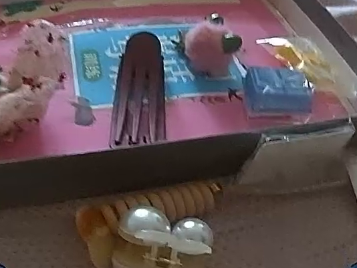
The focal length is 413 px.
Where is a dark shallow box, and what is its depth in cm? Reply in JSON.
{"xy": [69, 188], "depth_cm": 20.2}
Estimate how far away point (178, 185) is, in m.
0.221
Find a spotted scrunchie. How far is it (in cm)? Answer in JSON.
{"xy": [36, 76], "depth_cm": 22.4}
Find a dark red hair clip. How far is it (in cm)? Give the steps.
Pixel: (139, 89)
Endpoints: (115, 89), (165, 89)
Apparent size = 165 - 115 = 50 px
Real size ~ 3.2 cm
Distance from the camera = focal length * real size / apparent size = 413 * 3.2 / 50 = 26.4 cm
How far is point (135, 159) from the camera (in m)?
0.199
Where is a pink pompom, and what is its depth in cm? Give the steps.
Pixel: (210, 48)
Endpoints: (191, 27), (230, 69)
Apparent size = sqrt((230 - 191)**2 + (69 - 27)**2) = 57 px
Real size ~ 3.9 cm
Distance from the camera = focal length * real size / apparent size = 413 * 3.9 / 57 = 28.3 cm
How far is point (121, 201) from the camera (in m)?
0.201
